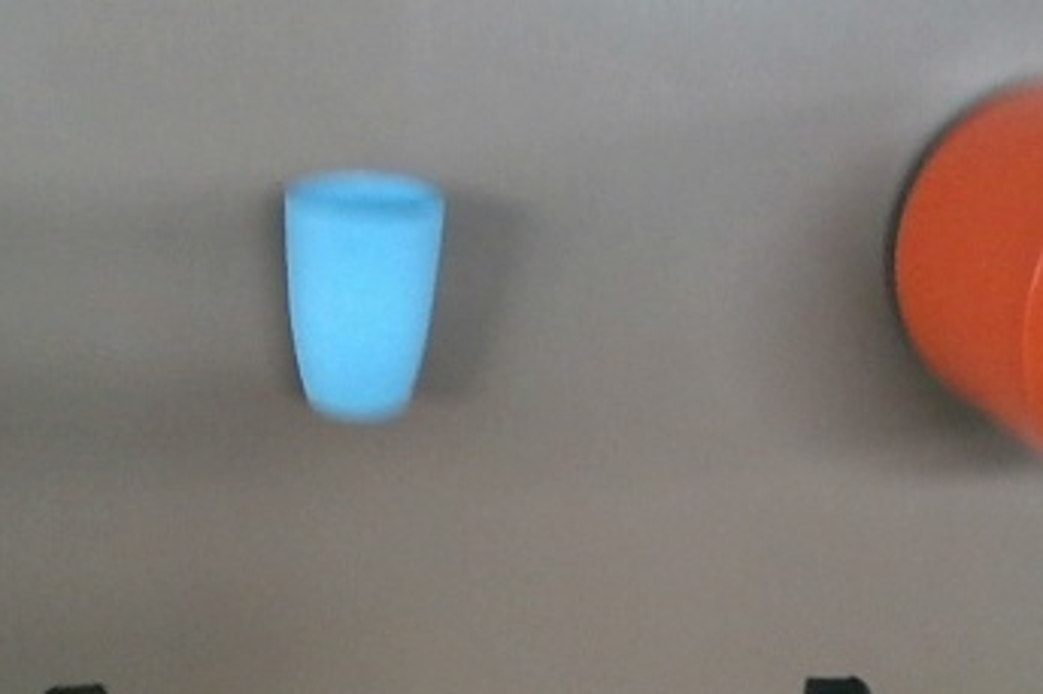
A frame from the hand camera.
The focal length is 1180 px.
I want to know how far the light-blue cup seen at (365, 228) is from the camera. (Unit: centimeters) Just the number.
Answer:
54.5
wondering how long the light-blue cup seen at (365, 228) is
(Unit: centimeters) Just the number.
Answer:
12.5
Before I pick it up, is the light-blue cup seen at (365, 228) wider than 8.9cm? Reply YES or NO.
Answer:
NO
